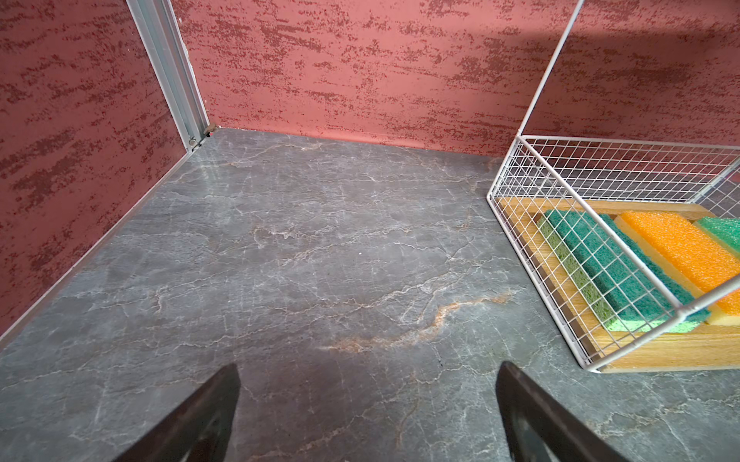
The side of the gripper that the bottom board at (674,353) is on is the right.
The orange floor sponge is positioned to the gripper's right.
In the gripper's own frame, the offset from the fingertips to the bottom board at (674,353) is 23.3 cm to the right, 7.8 cm down and 7.1 cm forward.
